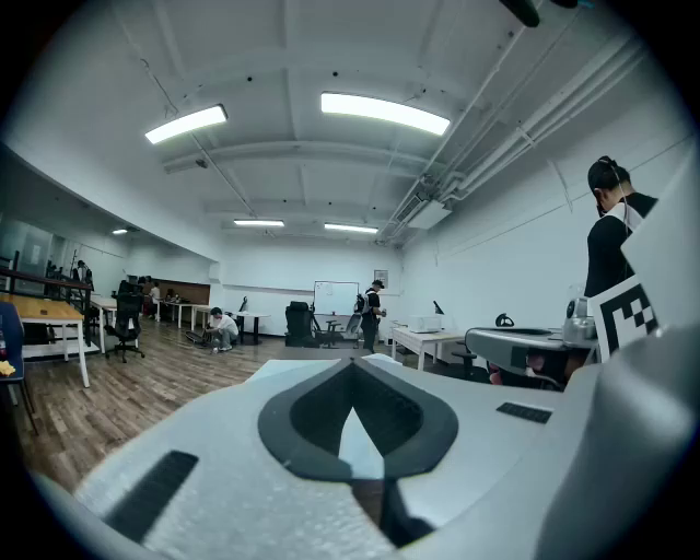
(1) Checking: how far is the spot at pixel (303, 271) from my camera right now?
Options: 15.5 ft | 7.2 ft
Solution: 15.5 ft
(2) The spot at pixel (205, 302) further away than the spot at pixel (302, 315)?
Options: No | Yes
Solution: Yes
(3) i need the depth for the spot at pixel (222, 348)
Options: 8.9 ft | 15.7 ft | 5.1 ft
Solution: 8.9 ft
(4) Camera distance of the spot at pixel (341, 181)?
Options: 5.7 ft | 9.5 ft | 15.9 ft
Solution: 9.5 ft
(5) Estimate depth: the spot at pixel (282, 346).
Options: 12.1 ft | 21.2 ft
Solution: 12.1 ft
